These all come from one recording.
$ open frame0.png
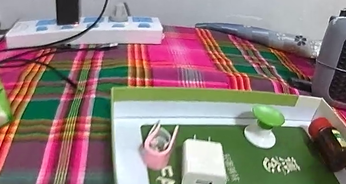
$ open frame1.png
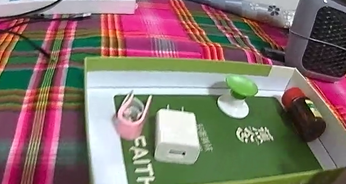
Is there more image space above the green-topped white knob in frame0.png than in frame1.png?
Yes.

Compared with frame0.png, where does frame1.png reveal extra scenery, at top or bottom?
Bottom.

